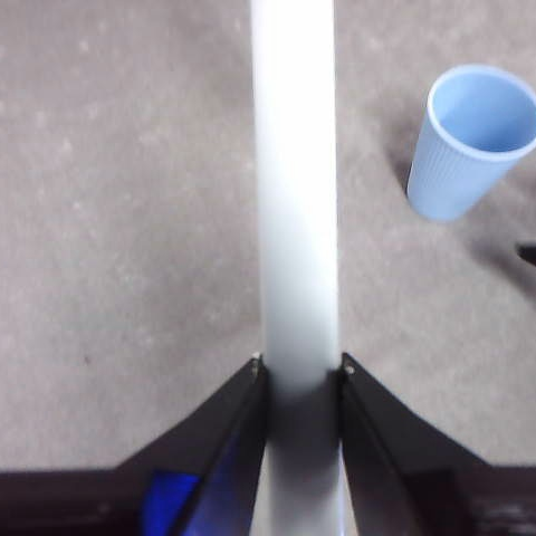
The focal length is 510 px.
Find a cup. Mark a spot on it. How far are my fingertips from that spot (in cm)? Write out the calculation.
Where the fingertips would meet: at (306, 390), depth ≈ 12.3 cm
Cup: at (484, 122), depth ≈ 40.6 cm
Ahead = object depth - fingertip depth = 40.6 - 12.3 = 28.3 cm
Right of the fingertips ≈ 14.4 cm
Down from the fingertips ≈ -14.7 cm
Distance = √(ahead² + right² + down²) = √(28.3² + 14.4² + (-14.7)²) = 35.0 cm
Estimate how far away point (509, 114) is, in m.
0.388
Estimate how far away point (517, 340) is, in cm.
40.1
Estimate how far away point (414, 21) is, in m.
0.562
